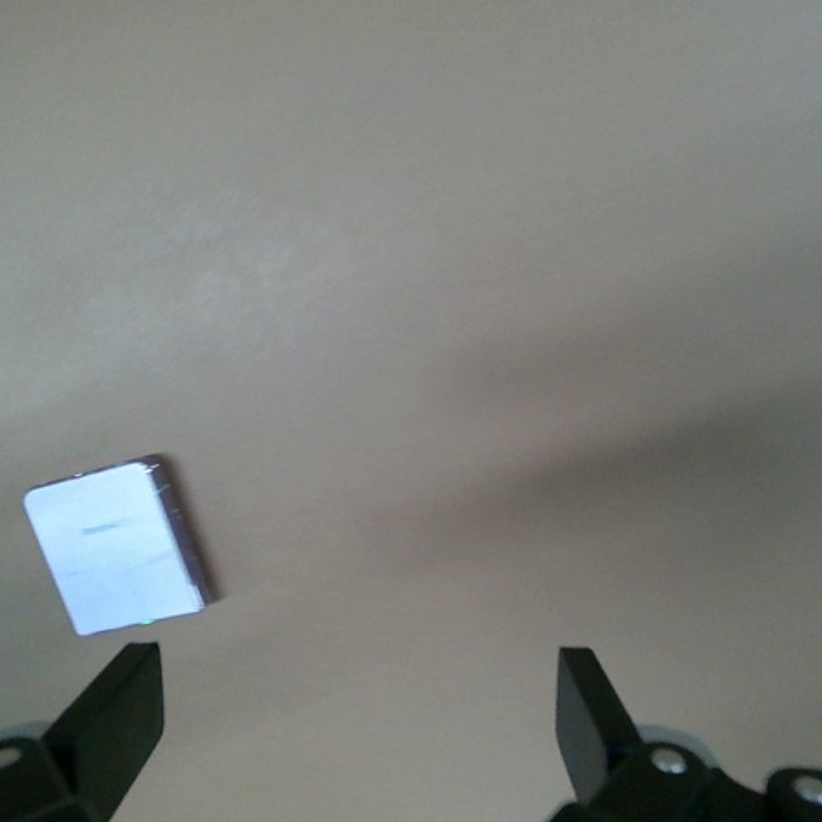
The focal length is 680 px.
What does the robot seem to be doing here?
Possibly approaching an object to grasp it

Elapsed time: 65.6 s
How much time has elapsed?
The elapsed time is 65.6 seconds.

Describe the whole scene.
The camera looks at a plain, greyish-beige surface with soft shadows across its right side. A single pale, boxy item with a dark edge lies on the left. Two black gripper fingers reach in from the bottom corners, and nothing is held between them.

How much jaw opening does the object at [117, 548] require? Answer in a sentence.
A grasp on the object at [117, 548] requires a jaw opening of about 0.076 metres.

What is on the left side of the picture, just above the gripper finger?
It is a flat, pale, boxy object with rounded corners and a dark edge.

